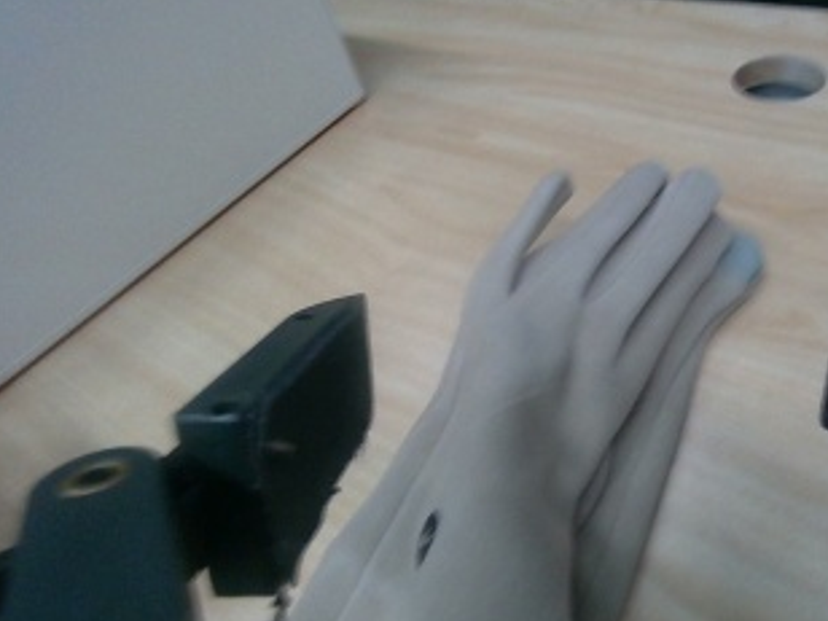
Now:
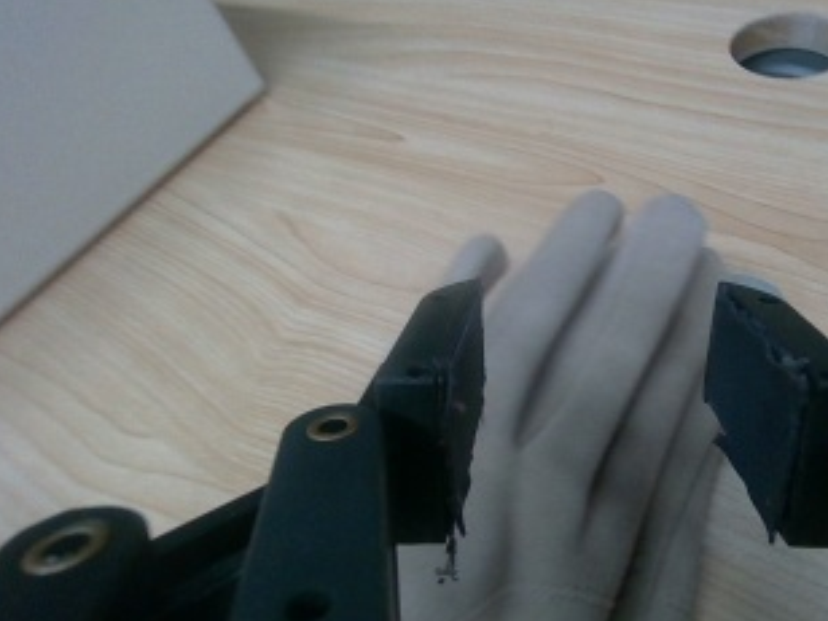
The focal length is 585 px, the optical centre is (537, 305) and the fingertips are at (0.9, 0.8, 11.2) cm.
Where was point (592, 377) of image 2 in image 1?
[639, 265]
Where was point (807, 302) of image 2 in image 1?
[778, 248]
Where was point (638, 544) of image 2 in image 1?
[649, 379]
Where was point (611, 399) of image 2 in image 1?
[649, 282]
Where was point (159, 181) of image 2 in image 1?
[285, 160]
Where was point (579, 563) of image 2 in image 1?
[612, 382]
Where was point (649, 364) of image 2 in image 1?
[676, 263]
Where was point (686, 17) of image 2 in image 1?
[700, 56]
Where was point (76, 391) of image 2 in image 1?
[233, 300]
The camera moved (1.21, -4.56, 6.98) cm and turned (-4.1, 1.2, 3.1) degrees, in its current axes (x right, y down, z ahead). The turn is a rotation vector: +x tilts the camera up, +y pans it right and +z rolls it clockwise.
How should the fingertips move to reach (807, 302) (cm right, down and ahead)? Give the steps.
Same point in image 1: (778, 248)
Lens distortion: small
Corrected for the turn = (778, 248) rotated by (4.1, -1.2, -3.1) degrees = (762, 193)
Parallax in y = 193 − 302 = -109 px
Pixels from centre = 193 − 305 = -112 px
Depth = (focal length × move down − pixels from centre × move ahead) ÷ parallax = (585 × (-4.56) − (-112) × 6.98) ÷ (-109) = (-2667.6 − (-781.76)) ÷ (-109) = -1885.84 ÷ (-109) = 17.3 cm
Right of the camera = (x − centre x) × depth ÷ focal length = (807 − 537) × 17.3 ÷ 585 = 8.0 cm
Down from the camera = (y − centre y) × depth ÷ focal length = (302 − 305) × 17.3 ÷ 585 = -0.1 cm
Offset = (right, down, depth) − fingertips = (8.0, -0.1, 17.3) − (0.9, 0.8, 11.2) = (7.1, -0.9, 6.1) cm
Would closing now pinch that exact spot? no
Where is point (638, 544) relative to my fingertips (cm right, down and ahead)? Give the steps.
Same point in image 1: (649, 379)
Lens distortion: small
Corrected for the turn = (649, 379) rotated by (4.1, -1.2, -3.1) degrees = (638, 331)
Parallax in y = 331 − 544 = -213 px
Pixels from centre = 331 − 305 = 26 px
Depth = (focal length × move down − pixels from centre × move ahead) ÷ parallax = (585 × (-4.56) − 26 × 6.98) ÷ (-213) = (-2667.6 − 181.48) ÷ (-213) = -2849.08 ÷ (-213) = 13.4 cm
Right of the camera = (x − centre x) × depth ÷ focal length = (638 − 537) × 13.4 ÷ 585 = 2.3 cm
Down from the camera = (y − centre y) × depth ÷ focal length = (544 − 305) × 13.4 ÷ 585 = 5.5 cm
Offset = (right, down, depth) − fingertips = (2.3, 5.5, 13.4) − (0.9, 0.8, 11.2) = (1.4, 4.7, 2.2) cm
Would closing now pinch that exact spot? no
